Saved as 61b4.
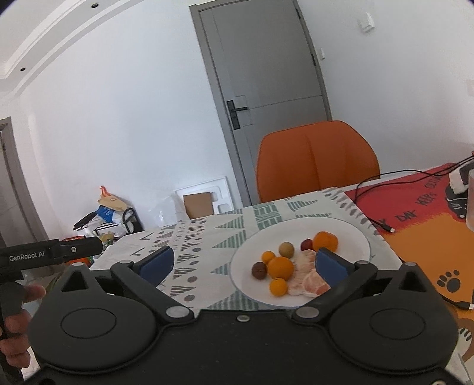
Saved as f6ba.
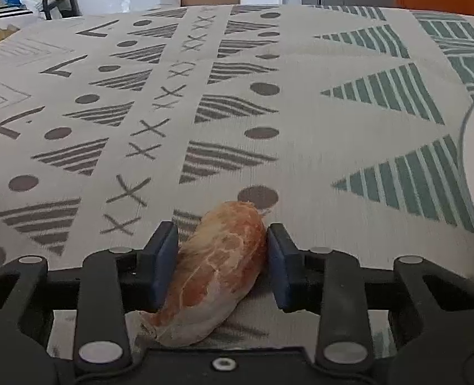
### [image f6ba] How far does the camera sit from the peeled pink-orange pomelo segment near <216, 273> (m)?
0.12

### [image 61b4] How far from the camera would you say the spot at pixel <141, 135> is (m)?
1.66

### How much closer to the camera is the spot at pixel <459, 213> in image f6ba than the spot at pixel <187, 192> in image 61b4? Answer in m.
1.64

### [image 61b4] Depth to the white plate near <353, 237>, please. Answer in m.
0.30

